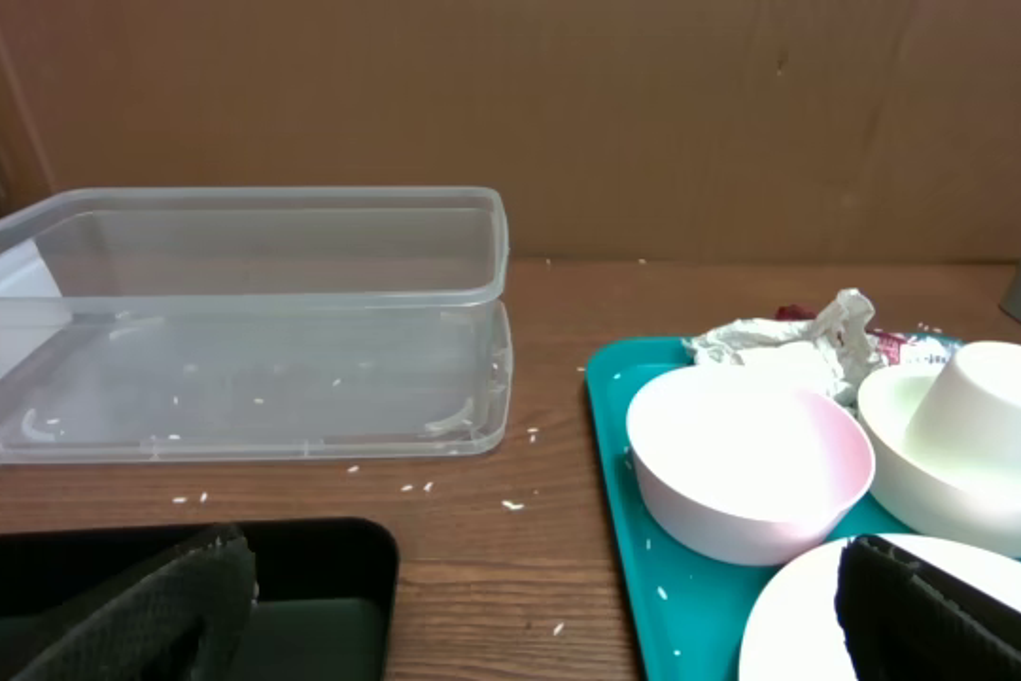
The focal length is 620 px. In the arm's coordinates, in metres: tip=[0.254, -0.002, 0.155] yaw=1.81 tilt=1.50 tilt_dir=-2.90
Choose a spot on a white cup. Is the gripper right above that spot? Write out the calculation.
White cup: pixel (1006, 405)
Spot straight below the gripper: below the picture
Gap right in the picture ≈ 0.210 m
Gap up in the picture ≈ 0.159 m
Picture right, in the arm's axes = (cos(yaw), sin(yaw)) = (cos(1.81), sin(1.81)) = (-0.237, 0.972)
Picture up, in the arm's axes = (-sin(yaw), cos(yaw)) = (-0.972, -0.237)
Move = gap right * picture right + gap up * picture up = 0.210 * (-0.237, 0.972) + 0.159 * (-0.972, -0.237) = (-0.204, 0.166) m
New position = tip + move = (0.254, -0.002) + (-0.204, 0.166) = (0.050, 0.164) m
Distance to move = sqrt((-0.204)^2 + 0.166^2) = 0.263 m
Lined up (within 0.02 m)? 0.263 >= 0.02, so no
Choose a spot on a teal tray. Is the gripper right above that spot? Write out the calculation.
Teal tray: pixel (687, 625)
Spot straight below the gripper: below the picture
Gap right in the picture ≈ 0.068 m
Gap up in the picture ≈ 0.104 m
Picture right, in the arm's axes = (cos(yaw), sin(yaw)) = (cos(1.81), sin(1.81)) = (-0.237, 0.972)
Picture up, in the arm's axes = (-sin(yaw), cos(yaw)) = (-0.972, -0.237)
Move = gap right * picture right + gap up * picture up = 0.068 * (-0.237, 0.972) + 0.104 * (-0.972, -0.237) = (-0.117, 0.041) m
New position = tip + move = (0.254, -0.002) + (-0.117, 0.041) = (0.137, 0.039) m
Distance to move = sqrt((-0.117)^2 + 0.041^2) = 0.124 m
Lined up (within 0.02 m)? 0.124 >= 0.02, so no
